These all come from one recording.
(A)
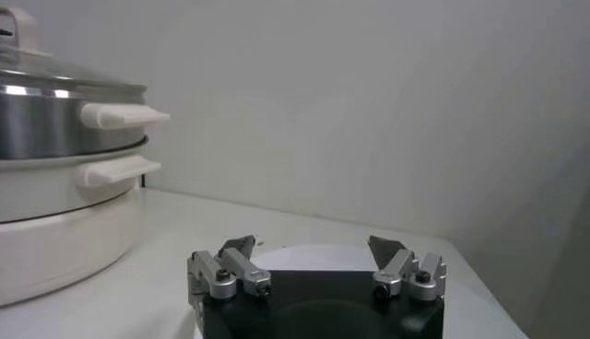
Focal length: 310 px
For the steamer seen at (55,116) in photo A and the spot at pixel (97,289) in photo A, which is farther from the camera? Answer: The spot at pixel (97,289) in photo A.
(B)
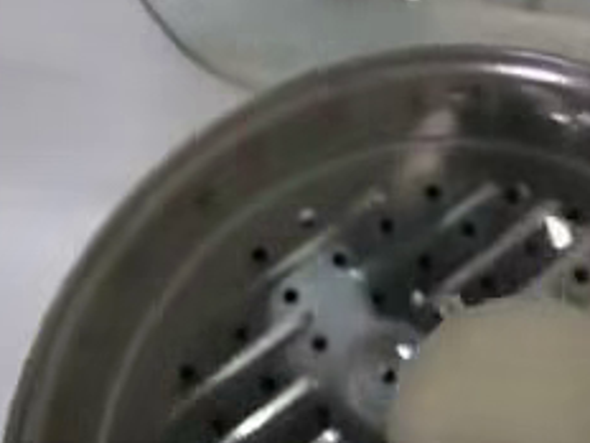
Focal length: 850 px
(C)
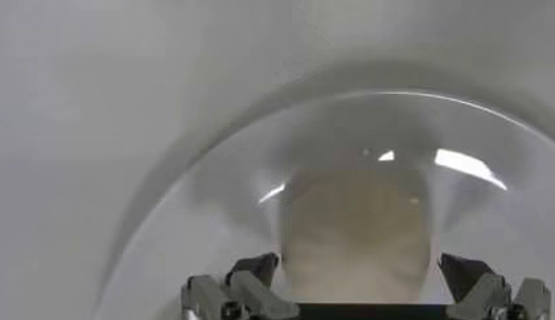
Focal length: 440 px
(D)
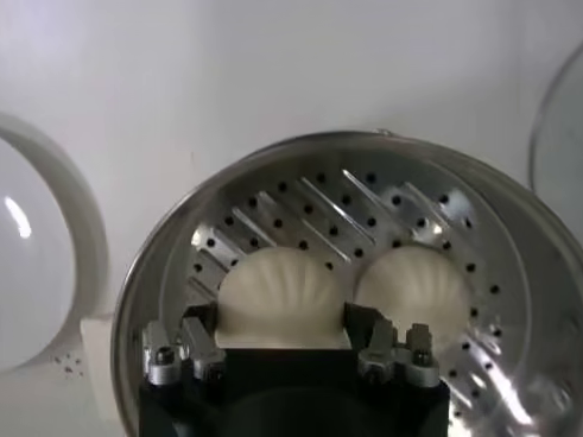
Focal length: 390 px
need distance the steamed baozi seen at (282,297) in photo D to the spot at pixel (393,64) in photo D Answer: 11.6 in.
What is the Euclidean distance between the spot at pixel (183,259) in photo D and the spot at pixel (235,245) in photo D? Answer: 1.7 in.
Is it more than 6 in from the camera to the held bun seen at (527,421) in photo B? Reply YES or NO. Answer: YES.
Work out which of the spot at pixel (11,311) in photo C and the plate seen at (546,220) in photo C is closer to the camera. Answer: The plate seen at (546,220) in photo C.
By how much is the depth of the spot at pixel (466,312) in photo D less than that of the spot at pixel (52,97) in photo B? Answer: 11.2 in.
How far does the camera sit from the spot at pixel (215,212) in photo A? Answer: 22.4 in.
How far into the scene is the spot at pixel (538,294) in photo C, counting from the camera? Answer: 6.0 in.
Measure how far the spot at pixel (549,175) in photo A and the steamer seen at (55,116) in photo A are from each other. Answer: 27.3 in.
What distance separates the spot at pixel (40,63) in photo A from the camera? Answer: 11.1 in.
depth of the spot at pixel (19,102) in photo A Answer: 9.7 in.
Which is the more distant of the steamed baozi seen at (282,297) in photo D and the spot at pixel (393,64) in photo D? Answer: The spot at pixel (393,64) in photo D.
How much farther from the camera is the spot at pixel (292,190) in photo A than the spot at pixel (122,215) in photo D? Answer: 6.2 in.
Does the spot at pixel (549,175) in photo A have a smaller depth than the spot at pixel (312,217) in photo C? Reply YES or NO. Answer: NO.
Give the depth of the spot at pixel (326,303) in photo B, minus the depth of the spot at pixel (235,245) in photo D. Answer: 1.9 in.
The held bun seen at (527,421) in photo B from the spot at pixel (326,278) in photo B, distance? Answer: 5.5 in.
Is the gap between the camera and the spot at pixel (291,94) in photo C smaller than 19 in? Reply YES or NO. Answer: YES.
